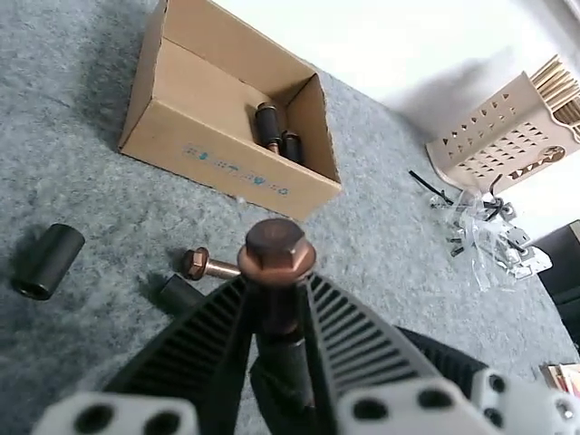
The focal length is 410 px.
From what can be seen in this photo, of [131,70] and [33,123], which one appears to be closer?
[33,123]

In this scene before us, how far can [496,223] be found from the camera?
582mm

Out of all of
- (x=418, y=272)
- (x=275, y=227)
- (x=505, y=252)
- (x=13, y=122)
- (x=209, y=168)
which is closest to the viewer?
(x=275, y=227)

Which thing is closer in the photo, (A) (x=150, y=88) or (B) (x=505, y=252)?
(A) (x=150, y=88)

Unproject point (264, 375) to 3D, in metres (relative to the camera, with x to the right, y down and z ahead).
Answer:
(-0.008, 0.049, 0.129)

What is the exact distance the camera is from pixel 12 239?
0.634 ft

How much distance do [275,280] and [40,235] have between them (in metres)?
0.150

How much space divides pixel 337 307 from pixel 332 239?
231 mm

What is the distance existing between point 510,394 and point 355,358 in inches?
2.53

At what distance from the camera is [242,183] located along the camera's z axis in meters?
0.283

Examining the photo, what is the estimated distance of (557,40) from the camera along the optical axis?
0.521 meters

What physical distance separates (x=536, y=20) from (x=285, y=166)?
1.396 ft

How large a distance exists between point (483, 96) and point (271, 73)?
36.4 centimetres

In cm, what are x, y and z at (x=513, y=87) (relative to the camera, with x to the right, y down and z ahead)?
(29.9, -17.7, 55.2)

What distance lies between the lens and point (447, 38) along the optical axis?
50.0 cm

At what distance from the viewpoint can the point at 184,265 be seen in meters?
0.240

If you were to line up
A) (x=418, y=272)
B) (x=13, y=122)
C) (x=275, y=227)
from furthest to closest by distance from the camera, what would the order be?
(x=418, y=272) > (x=13, y=122) > (x=275, y=227)

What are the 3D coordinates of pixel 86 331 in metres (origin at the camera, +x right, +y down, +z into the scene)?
(-0.095, 0.052, 0.192)

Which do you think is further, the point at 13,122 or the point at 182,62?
the point at 182,62

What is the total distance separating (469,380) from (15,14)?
1.070 feet

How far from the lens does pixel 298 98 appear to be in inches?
16.01

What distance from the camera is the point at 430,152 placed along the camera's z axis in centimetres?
57.0

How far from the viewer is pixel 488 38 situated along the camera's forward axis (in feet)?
1.665
